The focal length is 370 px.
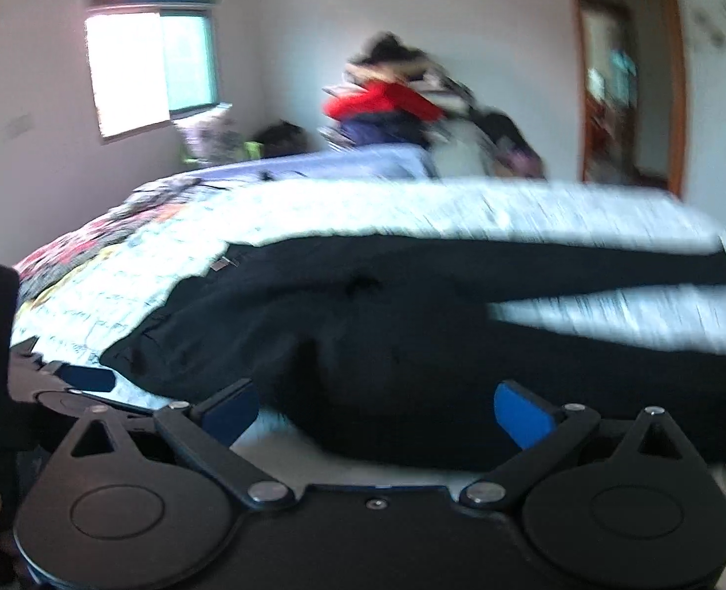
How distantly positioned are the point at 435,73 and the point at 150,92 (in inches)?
76.69

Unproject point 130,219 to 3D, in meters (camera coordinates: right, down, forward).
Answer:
(-0.876, -0.288, 1.166)

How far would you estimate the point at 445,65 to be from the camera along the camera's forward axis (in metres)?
2.162

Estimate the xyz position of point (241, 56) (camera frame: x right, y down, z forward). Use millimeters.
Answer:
(-1055, -2052, 2557)

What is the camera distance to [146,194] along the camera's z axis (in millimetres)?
1246

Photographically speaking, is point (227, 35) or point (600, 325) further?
point (227, 35)

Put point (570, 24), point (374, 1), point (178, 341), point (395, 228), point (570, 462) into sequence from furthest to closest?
point (374, 1) > point (570, 24) > point (395, 228) > point (178, 341) > point (570, 462)

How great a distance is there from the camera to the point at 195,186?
4.517ft

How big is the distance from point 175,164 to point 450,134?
1881mm

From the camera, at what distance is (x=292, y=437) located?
0.699 ft

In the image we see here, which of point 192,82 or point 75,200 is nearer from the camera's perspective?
point 75,200

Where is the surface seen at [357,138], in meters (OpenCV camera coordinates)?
(-0.035, -0.888, 1.960)

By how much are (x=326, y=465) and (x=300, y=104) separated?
3139mm

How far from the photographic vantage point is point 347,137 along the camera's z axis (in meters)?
2.012

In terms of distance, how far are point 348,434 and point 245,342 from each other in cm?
15.8

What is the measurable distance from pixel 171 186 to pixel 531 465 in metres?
1.568

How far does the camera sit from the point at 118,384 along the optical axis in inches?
10.95

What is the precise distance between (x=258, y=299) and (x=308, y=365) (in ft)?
0.505

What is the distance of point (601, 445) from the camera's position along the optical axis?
7.0 centimetres

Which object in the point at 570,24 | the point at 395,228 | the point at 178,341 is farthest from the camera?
the point at 570,24

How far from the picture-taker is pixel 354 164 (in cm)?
131.9

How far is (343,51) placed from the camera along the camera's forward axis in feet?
7.917

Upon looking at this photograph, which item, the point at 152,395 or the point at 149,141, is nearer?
the point at 152,395
